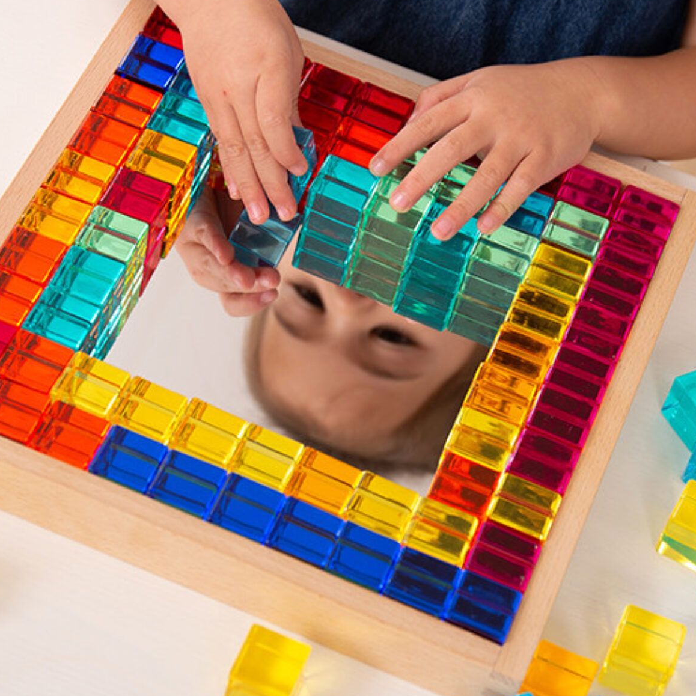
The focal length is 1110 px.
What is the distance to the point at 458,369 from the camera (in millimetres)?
748

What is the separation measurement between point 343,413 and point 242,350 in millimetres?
78

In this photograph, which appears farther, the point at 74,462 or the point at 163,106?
the point at 163,106

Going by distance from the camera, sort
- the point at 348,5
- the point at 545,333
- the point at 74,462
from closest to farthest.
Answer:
1. the point at 74,462
2. the point at 545,333
3. the point at 348,5

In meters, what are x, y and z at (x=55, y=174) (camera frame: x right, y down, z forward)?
(-0.19, -0.11, 0.70)

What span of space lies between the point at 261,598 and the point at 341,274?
9.7 inches

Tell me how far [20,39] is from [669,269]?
51 cm

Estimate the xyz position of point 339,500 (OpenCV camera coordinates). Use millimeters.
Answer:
(-5, 87, 629)

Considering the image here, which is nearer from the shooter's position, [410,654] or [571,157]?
[410,654]

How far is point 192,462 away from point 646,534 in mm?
309

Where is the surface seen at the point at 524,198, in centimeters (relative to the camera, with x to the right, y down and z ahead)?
(12, -10, 76)

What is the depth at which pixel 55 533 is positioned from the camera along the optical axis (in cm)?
65

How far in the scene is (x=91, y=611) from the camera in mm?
633

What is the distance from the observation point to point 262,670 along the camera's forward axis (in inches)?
24.3

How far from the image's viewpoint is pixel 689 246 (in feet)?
2.53

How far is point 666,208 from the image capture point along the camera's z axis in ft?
2.56

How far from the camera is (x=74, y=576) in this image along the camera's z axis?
64cm

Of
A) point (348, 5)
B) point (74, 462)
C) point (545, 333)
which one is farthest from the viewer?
point (348, 5)

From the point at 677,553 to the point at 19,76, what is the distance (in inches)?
22.9

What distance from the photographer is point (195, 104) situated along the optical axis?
76 cm

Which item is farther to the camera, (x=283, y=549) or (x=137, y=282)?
(x=137, y=282)

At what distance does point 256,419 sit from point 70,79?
326 mm

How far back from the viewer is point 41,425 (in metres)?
0.61
